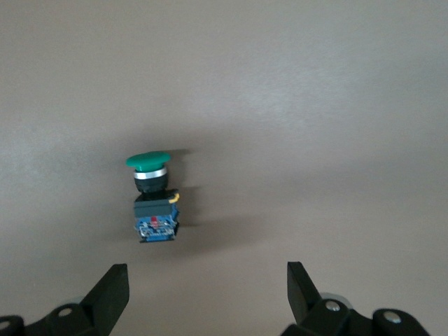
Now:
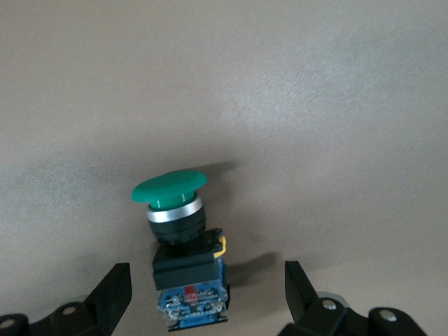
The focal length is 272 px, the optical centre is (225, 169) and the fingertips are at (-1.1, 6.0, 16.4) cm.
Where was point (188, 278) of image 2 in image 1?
[153, 212]
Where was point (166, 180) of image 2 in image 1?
[146, 156]
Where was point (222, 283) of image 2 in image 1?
[173, 218]
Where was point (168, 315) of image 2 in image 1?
[140, 233]
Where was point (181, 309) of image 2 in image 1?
[148, 230]
